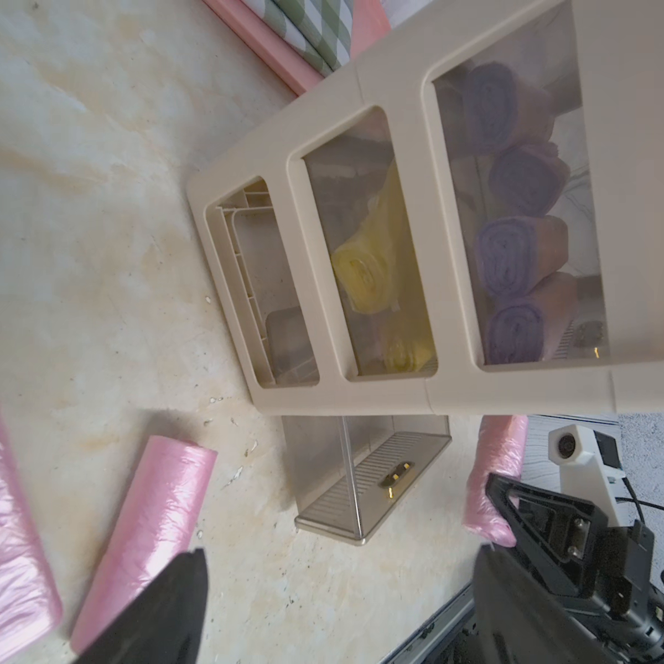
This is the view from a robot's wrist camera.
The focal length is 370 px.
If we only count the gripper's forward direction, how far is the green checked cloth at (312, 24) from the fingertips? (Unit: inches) I'd say 14.4 inches.
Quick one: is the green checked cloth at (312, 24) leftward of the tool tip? Yes.
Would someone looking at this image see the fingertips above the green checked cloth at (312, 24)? No.
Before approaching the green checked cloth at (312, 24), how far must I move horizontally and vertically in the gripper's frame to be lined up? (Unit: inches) Go 0.6 inches to the left and 7.2 inches up.
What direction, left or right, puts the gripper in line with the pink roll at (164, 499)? The answer is left.
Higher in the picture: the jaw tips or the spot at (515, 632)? In the picture, the jaw tips appear higher than the spot at (515, 632).
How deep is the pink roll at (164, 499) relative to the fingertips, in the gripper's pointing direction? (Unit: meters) Roughly 0.078 meters ahead of the tips.
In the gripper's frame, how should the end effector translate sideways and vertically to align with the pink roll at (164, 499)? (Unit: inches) The alignment correction needed for the pink roll at (164, 499) in gripper coordinates is 3.4 inches to the left and 2.5 inches down.
